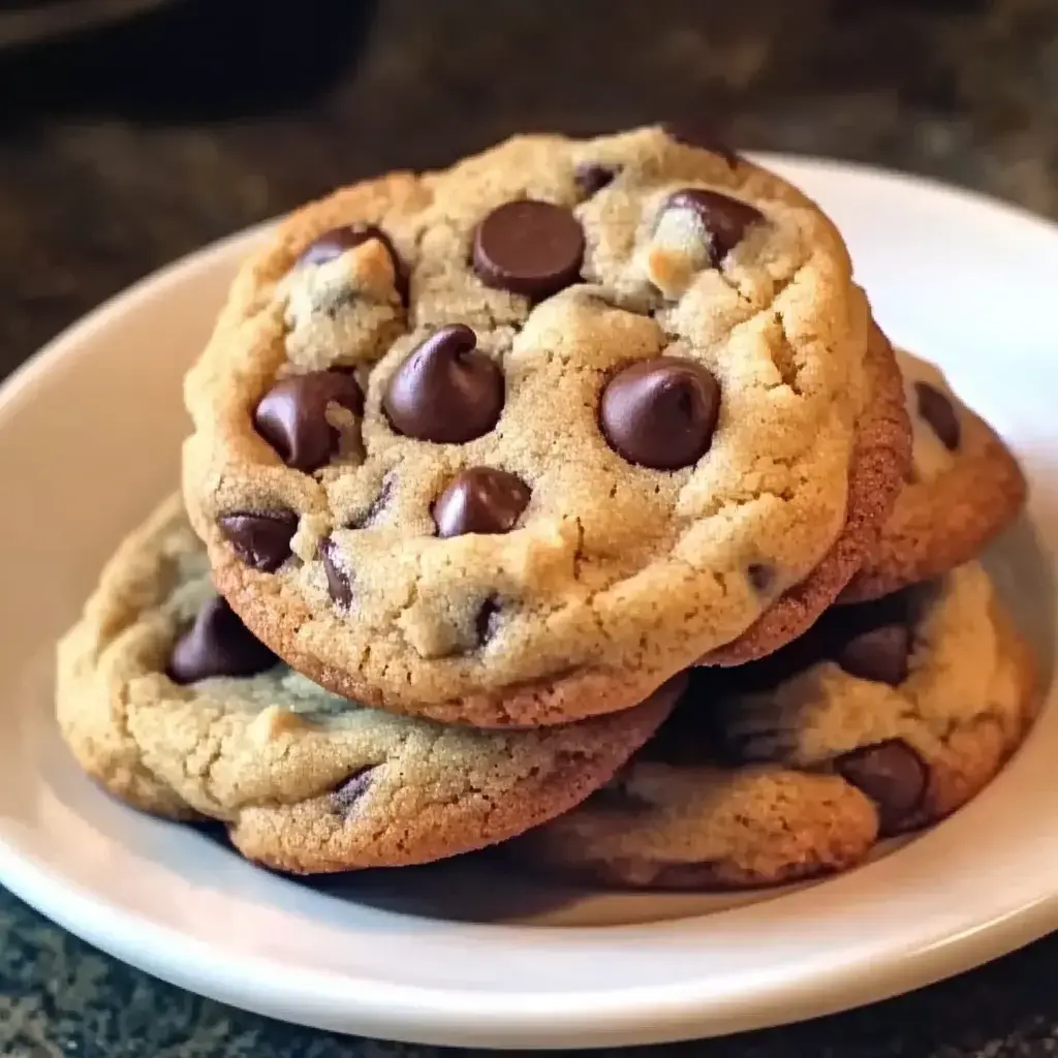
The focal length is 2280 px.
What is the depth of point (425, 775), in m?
0.253
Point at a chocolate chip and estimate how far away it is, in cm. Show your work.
Position in the image: (660, 411)
Edges: (601, 427), (719, 397)
Apparent size = √((719 − 601)² + (427 − 397)²) = 122 px
Actual size ≈ 1.4 cm
Distance from the camera = focal length × actual size ÷ apparent size = 2280 × 1.4 ÷ 122 = 26.2 cm
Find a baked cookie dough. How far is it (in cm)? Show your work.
Position in the image: (528, 424)
Edges: (200, 534), (867, 312)
Apparent size = √((867 − 200)² + (534 − 312)²) = 703 px
Actual size ≈ 8.0 cm
Distance from the camera = focal length × actual size ÷ apparent size = 2280 × 8.0 ÷ 703 = 25.9 cm
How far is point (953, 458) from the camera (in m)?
0.283
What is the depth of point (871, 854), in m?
0.262
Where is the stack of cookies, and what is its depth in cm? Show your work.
Position in the image: (561, 540)
Edges: (101, 578), (1020, 503)
Apparent size = √((1020 − 101)² + (578 − 503)²) = 922 px
Actual size ≈ 10.6 cm
Distance from the camera = focal length × actual size ÷ apparent size = 2280 × 10.6 ÷ 922 = 26.2 cm
